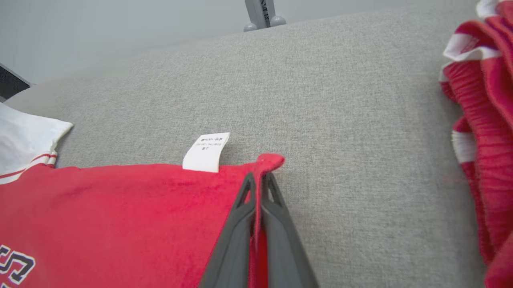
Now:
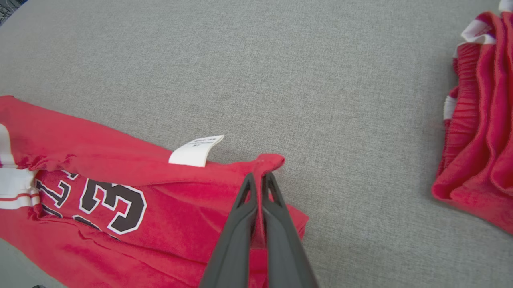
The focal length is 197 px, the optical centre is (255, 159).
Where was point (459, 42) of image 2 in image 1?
[441, 63]
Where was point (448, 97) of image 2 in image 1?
[454, 133]
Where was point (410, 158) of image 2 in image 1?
[433, 229]
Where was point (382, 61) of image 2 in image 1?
[355, 104]
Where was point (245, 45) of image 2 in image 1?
[196, 115]
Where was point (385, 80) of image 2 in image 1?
[365, 126]
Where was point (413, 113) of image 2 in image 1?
[416, 162]
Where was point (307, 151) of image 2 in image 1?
hidden
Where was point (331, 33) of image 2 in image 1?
[288, 84]
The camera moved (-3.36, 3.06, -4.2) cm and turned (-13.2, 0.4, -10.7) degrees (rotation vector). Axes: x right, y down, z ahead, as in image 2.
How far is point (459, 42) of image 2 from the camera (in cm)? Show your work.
In image 1: (441, 63)
Lens distortion: too large to triangulate
Estimated depth ≈ 17.2 cm
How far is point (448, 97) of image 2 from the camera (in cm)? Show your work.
In image 1: (454, 133)
Lens distortion: too large to triangulate
Estimated depth ≈ 15.0 cm
